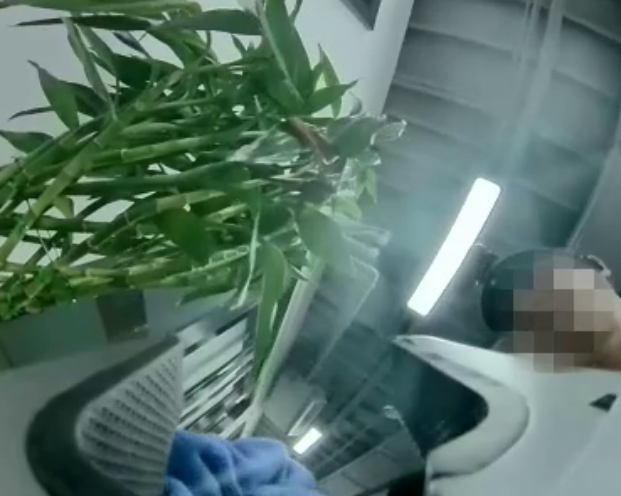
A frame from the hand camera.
If I'm looking through this camera, how far away is the surface at column 403, row 145? In centimetres, please.
211 centimetres.

how far away is the surface at column 216, row 370 from the camera in this shot
In centimetres, please.
214 centimetres.

Straight-line distance, the surface at column 201, row 328 to the surface at column 483, row 83? In centimetres, please.
277 centimetres.

what depth is the surface at column 201, row 328 at
In centimetres, please.
149 centimetres.

Which one is closer to the lens, the surface at column 384, row 269 or the surface at column 478, row 73, in this image?
The surface at column 478, row 73.

How much distance separates the camera from the surface at column 352, row 325? In centimetres, please.
302 centimetres.

